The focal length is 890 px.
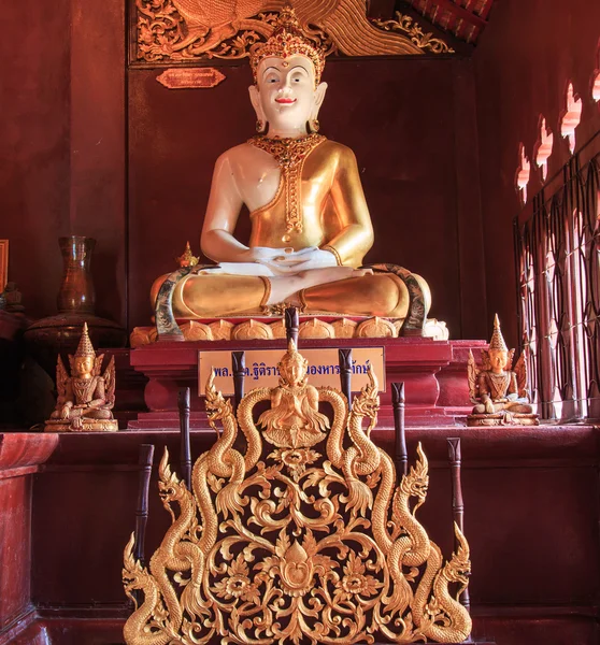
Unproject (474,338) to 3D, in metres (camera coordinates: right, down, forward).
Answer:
(1.00, 0.09, 5.13)

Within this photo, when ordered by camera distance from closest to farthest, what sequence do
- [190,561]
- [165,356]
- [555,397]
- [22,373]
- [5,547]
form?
[190,561], [5,547], [165,356], [555,397], [22,373]

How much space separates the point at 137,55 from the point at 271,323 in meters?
2.49

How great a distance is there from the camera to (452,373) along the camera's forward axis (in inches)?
141

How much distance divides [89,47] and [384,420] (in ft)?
10.4

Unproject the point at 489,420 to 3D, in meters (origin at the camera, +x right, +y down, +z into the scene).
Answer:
(0.62, 0.32, 2.94)

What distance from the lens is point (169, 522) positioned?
2520mm

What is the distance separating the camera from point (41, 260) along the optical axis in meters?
5.00

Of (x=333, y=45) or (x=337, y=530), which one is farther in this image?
(x=333, y=45)

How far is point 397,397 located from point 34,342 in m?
2.85

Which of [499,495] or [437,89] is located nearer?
[499,495]

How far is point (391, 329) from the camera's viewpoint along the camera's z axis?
3.49m

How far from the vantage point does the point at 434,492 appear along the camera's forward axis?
2.47 m

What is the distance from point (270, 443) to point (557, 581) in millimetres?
1010

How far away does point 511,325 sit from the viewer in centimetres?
466

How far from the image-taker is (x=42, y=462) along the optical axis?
2529 mm

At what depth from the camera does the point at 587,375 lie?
3566 millimetres

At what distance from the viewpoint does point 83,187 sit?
5.04 meters

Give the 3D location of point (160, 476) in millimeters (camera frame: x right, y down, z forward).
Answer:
(-305, 338, 1960)

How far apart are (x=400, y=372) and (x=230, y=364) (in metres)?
0.66

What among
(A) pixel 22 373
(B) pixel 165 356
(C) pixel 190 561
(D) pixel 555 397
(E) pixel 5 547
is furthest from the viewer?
(A) pixel 22 373

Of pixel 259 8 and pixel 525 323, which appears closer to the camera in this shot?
pixel 525 323

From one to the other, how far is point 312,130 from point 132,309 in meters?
1.47
